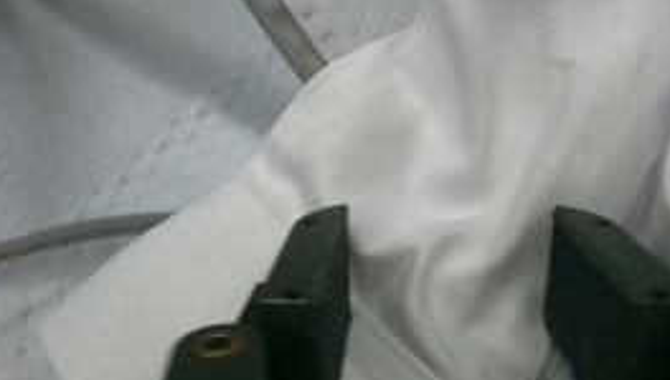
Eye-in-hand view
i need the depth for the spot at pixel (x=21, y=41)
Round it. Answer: 7 inches
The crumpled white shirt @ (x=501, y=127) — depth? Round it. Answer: 4 inches
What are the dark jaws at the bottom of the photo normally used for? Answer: Gripping and picking things up
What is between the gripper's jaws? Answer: Wrinkled white fabric
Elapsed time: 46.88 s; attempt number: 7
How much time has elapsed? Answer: The elapsed time is 46.88 s.
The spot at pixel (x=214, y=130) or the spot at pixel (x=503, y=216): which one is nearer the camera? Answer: the spot at pixel (x=503, y=216)
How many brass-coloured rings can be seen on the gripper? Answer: One
